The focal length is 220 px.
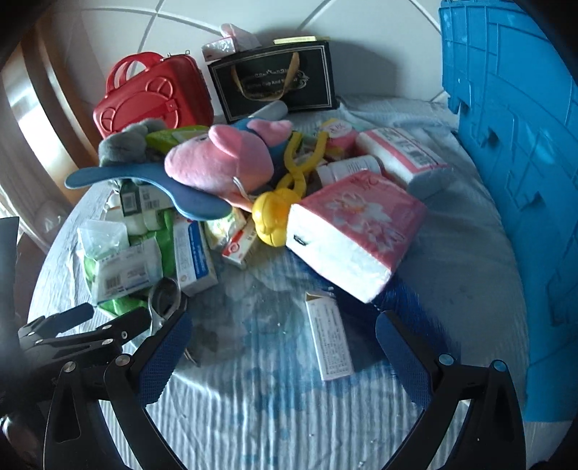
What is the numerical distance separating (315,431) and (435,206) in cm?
28.0

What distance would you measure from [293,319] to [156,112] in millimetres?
502

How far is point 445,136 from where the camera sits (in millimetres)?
318

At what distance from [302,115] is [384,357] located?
0.491m

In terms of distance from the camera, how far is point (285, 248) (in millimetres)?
246

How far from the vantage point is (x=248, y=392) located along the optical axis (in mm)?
164

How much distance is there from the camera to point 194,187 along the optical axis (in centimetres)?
21.7

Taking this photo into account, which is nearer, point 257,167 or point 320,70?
point 257,167

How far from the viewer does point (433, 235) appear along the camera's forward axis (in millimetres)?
213

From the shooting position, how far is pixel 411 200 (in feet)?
0.607

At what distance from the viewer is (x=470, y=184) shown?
24.0 cm

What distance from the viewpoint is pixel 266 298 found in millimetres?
216

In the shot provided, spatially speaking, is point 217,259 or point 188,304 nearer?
point 188,304

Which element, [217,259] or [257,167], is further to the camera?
[217,259]

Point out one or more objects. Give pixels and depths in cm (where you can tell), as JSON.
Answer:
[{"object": "small white box", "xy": [329, 336], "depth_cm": 16.7}, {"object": "pink tissue pack", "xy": [354, 231], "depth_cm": 14.5}, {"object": "red case", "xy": [152, 94], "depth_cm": 33.5}, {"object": "blue crate", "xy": [506, 145]}, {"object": "yellow toy", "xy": [271, 217], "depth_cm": 18.6}, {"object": "black gift bag", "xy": [278, 80], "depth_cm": 39.9}]

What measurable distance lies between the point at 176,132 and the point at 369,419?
425 mm

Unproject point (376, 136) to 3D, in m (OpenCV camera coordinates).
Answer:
(0.126, -0.152, 0.260)

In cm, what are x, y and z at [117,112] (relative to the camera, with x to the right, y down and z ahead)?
(-39.4, -31.6, 34.3)
